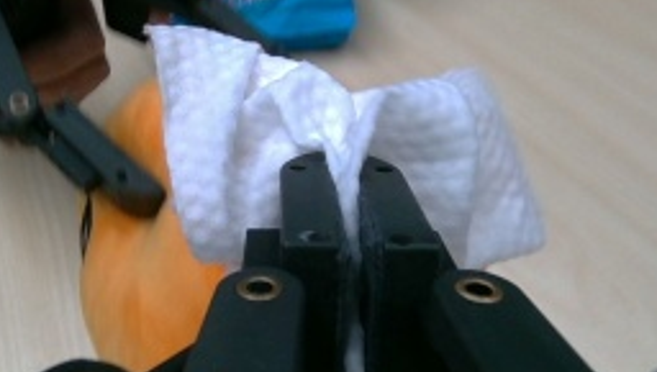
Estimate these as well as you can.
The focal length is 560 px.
Input: How far is the white wipe at pixel (x=275, y=129) to pixel (x=47, y=247)? (Unit: centimetres) Tell me briefly.
Output: Pixel (x=47, y=247) lies at a distance from the white wipe at pixel (x=275, y=129) of about 17.6 centimeters.
Input: Estimate the camera's range to the white wipe at pixel (x=275, y=129). (Unit: centimetres) Tell me briefly.
Output: In camera coordinates, the white wipe at pixel (x=275, y=129) has a depth of 11.6 centimeters.
Input: I need to know which is nearer the camera, pixel (x=111, y=165) or pixel (x=632, y=101). Tell me briefly.
Output: Of pixel (x=111, y=165) and pixel (x=632, y=101), the lower depth value goes to pixel (x=111, y=165).
Input: How far does the camera sit from pixel (x=558, y=137)? (Unit: centimetres) Tell me briefly.
Output: The distance from the camera to pixel (x=558, y=137) is 29.6 centimeters.
Input: Please estimate how far pixel (x=458, y=237) lies from pixel (x=586, y=280). (Unit: centimetres) Tell me briefly.
Output: A straight line from pixel (x=458, y=237) to pixel (x=586, y=280) would be 14.8 centimeters long.
Input: How far does pixel (x=111, y=165) sit from pixel (x=632, y=101)? (Unit: centimetres) Tell me briefly.
Output: The vector from pixel (x=632, y=101) to pixel (x=111, y=165) has a length of 28.4 centimeters.
